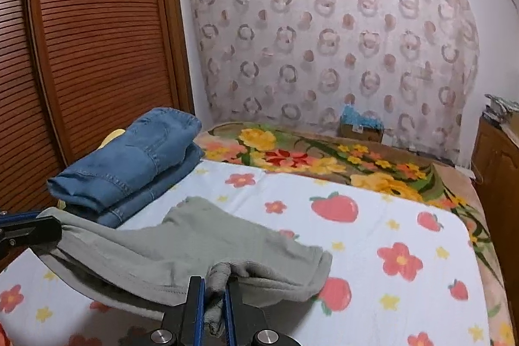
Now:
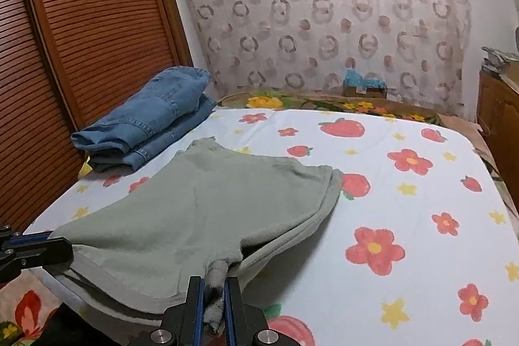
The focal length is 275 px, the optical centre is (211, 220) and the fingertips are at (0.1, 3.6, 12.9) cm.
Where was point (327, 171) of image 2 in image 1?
[318, 252]
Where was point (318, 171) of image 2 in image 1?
[309, 253]
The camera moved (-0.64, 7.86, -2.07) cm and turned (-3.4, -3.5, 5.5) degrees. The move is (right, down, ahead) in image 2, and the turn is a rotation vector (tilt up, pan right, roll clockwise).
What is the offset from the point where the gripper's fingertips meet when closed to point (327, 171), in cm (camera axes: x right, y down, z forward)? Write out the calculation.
Same point in image 1: (318, 252)
Lens distortion: too large to triangulate
Depth ≈ 29.2 cm
Right of the camera ≈ 13.4 cm
Down from the camera ≈ -5.7 cm
Offset = (right, down, depth) - fingertips = (13.4, -5.7, 29.2) - (0.1, 3.6, 12.9) = (13.3, -9.3, 16.3) cm
Between the fingers? no
